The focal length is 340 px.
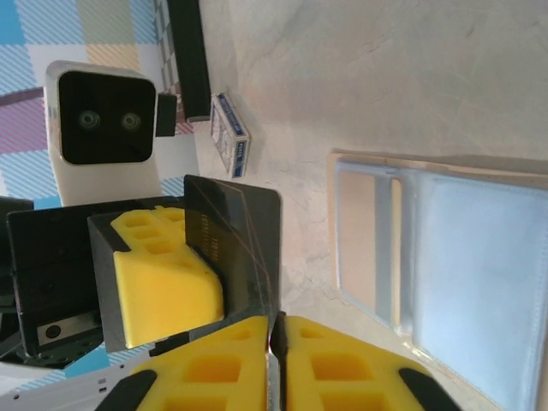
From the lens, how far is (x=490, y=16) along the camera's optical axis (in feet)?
0.41

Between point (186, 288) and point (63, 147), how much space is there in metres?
0.09

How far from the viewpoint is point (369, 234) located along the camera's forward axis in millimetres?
212

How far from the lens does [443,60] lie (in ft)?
0.48

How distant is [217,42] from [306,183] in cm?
25.0

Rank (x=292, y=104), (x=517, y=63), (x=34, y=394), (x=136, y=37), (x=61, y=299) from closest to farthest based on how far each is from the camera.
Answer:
(x=517, y=63)
(x=61, y=299)
(x=292, y=104)
(x=34, y=394)
(x=136, y=37)

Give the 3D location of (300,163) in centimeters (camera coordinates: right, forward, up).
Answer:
(2.6, 28.4, 3.6)

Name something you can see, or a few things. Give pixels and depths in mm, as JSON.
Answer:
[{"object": "dark card", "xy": [231, 235], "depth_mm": 101}]

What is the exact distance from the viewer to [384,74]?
179 millimetres

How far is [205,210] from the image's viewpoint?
0.11m

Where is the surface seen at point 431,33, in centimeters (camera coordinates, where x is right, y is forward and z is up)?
(7.2, 14.9, 7.7)

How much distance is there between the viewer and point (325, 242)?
27.0 centimetres

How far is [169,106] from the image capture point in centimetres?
17.0

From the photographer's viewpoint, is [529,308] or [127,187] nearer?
[529,308]

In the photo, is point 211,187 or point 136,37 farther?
point 136,37

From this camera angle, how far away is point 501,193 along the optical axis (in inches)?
5.09

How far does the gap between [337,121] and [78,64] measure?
0.15m

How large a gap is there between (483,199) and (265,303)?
0.331 ft
